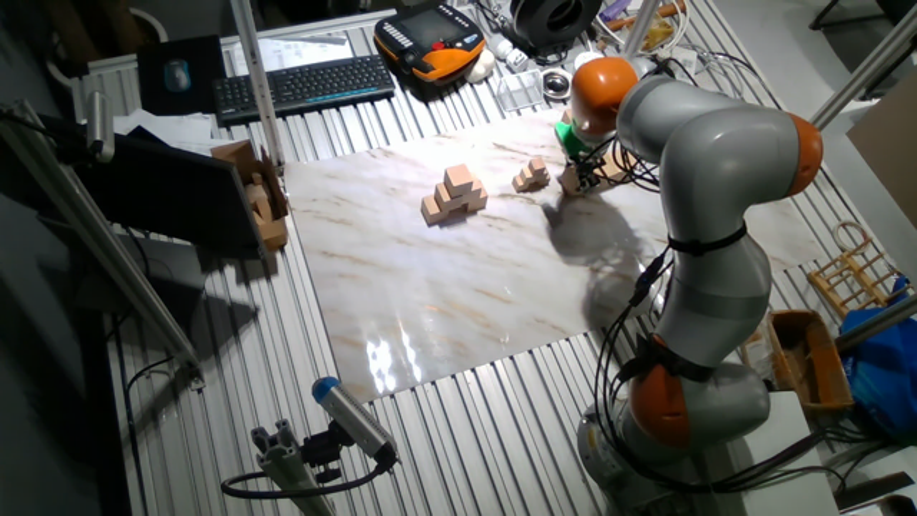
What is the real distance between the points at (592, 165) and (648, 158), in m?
0.395
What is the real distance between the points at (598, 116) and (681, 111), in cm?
23.1
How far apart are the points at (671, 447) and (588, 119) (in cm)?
59.9
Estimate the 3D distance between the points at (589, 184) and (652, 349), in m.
0.572
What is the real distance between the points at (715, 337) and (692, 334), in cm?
3.1
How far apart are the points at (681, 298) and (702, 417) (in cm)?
17.7
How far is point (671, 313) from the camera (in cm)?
96.0
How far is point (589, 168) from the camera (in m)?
1.444
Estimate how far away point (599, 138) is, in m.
1.283
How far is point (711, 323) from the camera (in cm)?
91.4
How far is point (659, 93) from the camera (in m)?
1.002
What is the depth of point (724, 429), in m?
0.956
